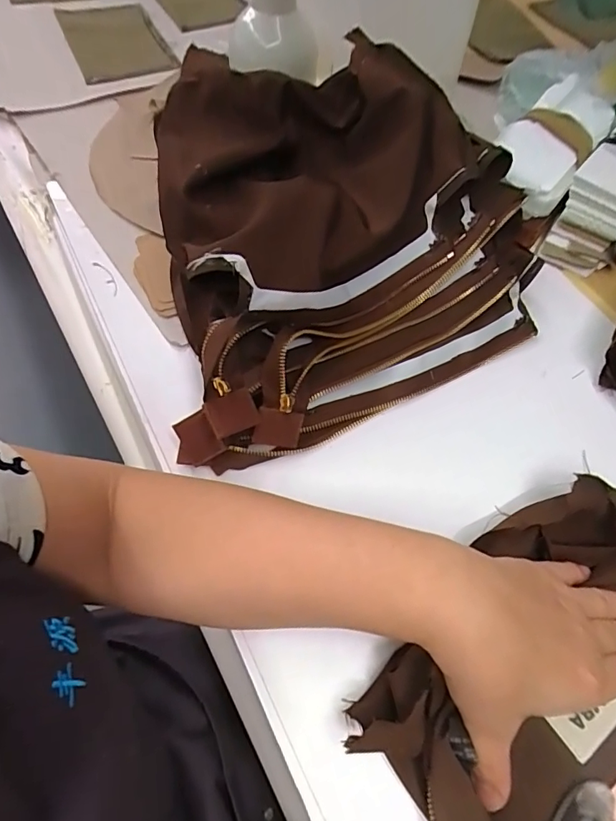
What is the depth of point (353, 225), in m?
0.327
